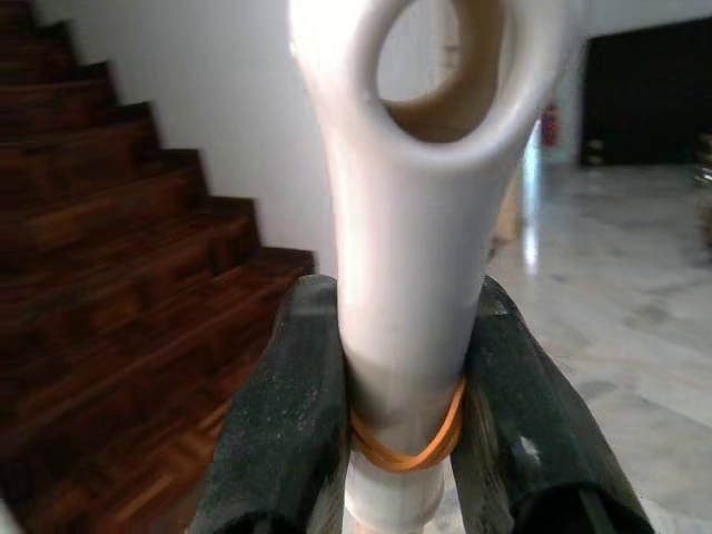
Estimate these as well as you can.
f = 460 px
- Roughly how far is the point at (x=378, y=441) from the point at (x=422, y=483) in the actual scene?
- 2.0 centimeters
- Roughly how far is the point at (x=495, y=186) from the point at (x=515, y=316) in the actual scene?
- 2.5 centimeters
- Roughly how far is the point at (x=490, y=317) from the point at (x=376, y=505) in the actual scene?
- 4.7 centimeters
- depth of the point at (x=376, y=505) relative to the point at (x=495, y=186), how much more
- 3.0 centimeters
